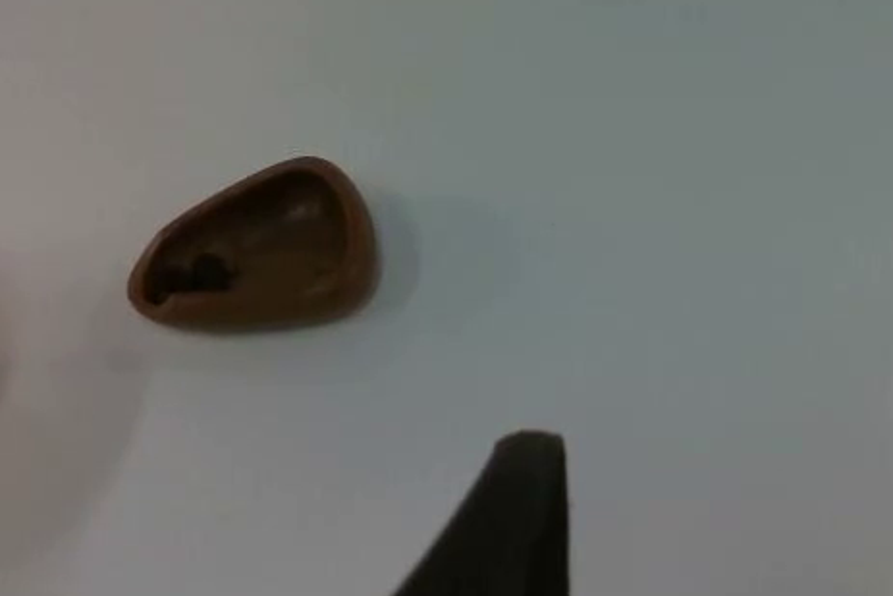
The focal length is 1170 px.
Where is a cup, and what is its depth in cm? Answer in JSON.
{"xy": [257, 247], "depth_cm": 47.8}
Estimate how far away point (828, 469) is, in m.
0.414
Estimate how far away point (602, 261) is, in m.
0.477
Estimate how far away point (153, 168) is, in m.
0.522
